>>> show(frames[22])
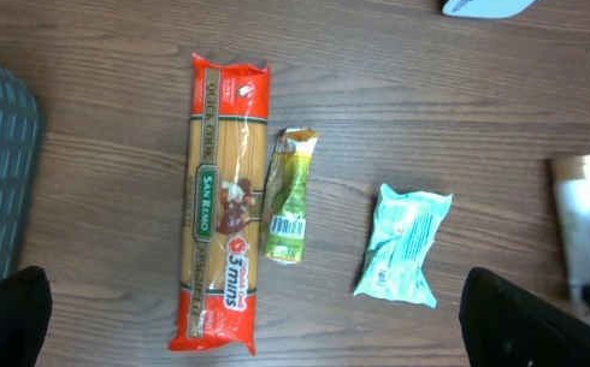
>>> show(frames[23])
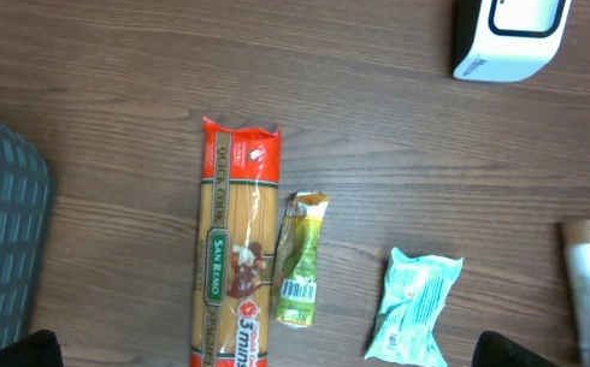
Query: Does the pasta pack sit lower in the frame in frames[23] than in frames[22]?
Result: yes
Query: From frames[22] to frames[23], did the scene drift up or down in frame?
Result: down
